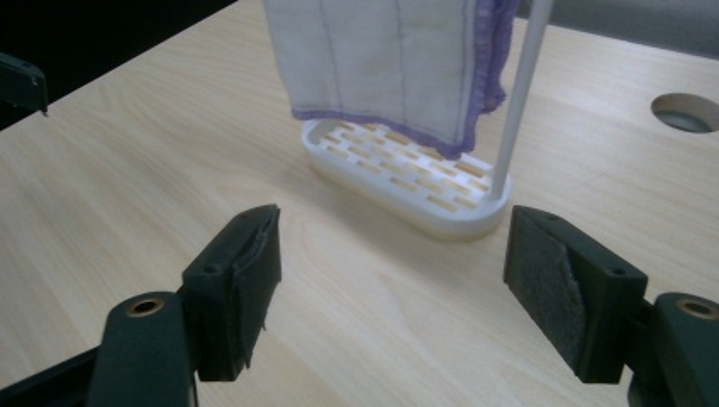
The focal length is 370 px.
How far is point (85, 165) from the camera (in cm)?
34.2
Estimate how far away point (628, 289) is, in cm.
6.6
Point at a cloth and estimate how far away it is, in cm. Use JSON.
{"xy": [392, 63], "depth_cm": 18.2}
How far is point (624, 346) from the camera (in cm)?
6.9
